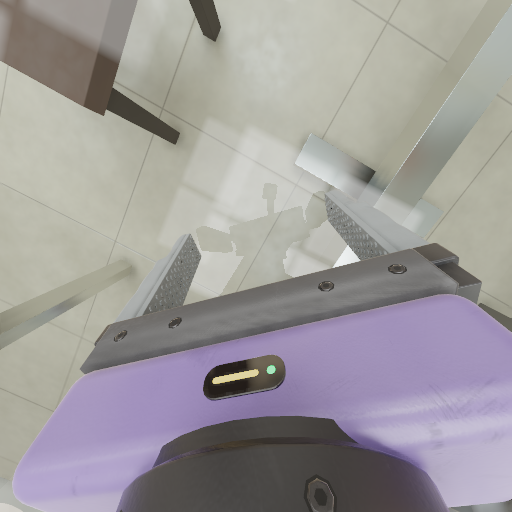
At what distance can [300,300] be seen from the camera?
0.066 metres

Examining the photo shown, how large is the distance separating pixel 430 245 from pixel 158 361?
100 millimetres

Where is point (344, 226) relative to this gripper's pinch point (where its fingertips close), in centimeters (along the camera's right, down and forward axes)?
(5.3, 0.5, -4.4)

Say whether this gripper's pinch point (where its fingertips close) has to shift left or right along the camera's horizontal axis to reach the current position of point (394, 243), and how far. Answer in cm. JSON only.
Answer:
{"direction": "right", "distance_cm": 5.5}

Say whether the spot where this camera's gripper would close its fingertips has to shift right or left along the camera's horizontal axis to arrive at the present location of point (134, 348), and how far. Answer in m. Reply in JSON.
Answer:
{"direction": "left", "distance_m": 0.040}

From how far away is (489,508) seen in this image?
242mm

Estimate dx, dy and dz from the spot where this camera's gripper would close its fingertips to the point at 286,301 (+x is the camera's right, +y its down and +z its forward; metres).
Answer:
(0.007, 0.037, -0.117)

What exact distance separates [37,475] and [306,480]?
57 mm

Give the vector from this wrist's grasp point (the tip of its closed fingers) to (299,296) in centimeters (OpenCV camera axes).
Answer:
(1.1, 3.6, -11.7)

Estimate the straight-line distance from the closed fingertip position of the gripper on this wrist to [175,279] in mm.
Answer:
78

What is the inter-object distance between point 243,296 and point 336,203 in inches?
4.07

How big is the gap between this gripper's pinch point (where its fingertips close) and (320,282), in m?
0.120

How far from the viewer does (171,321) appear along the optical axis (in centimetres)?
7.5

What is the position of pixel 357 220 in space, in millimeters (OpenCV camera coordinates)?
(54, -19, 120)

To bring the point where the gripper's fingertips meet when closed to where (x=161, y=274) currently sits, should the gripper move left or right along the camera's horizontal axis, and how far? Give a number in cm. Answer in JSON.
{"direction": "left", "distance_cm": 5.9}

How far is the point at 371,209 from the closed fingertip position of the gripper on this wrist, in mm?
86

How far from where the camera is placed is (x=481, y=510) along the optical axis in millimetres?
244
